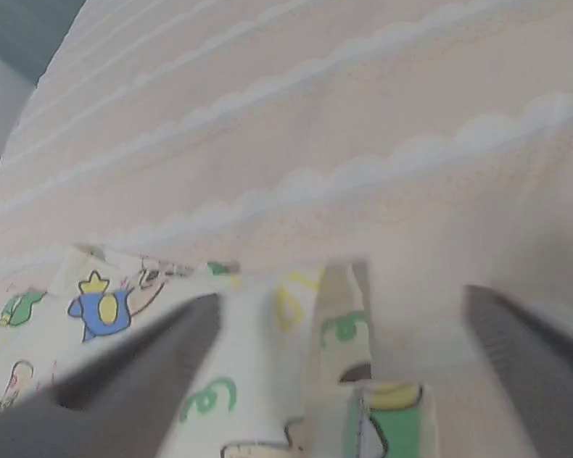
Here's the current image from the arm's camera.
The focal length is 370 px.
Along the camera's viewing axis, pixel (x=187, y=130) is 248 mm out.
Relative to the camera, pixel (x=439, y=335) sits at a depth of 127 mm.
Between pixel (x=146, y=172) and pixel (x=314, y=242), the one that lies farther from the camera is pixel (x=146, y=172).
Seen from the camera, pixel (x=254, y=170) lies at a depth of 200 mm.
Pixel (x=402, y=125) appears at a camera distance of 160 mm.
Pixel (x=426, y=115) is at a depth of 154 mm.
